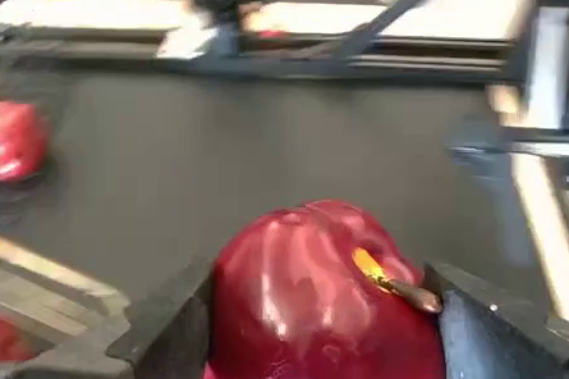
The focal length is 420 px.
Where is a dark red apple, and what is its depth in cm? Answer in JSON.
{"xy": [326, 362], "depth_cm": 8.7}
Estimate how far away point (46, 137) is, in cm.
48.5
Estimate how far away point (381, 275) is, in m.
0.094
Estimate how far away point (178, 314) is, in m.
0.075
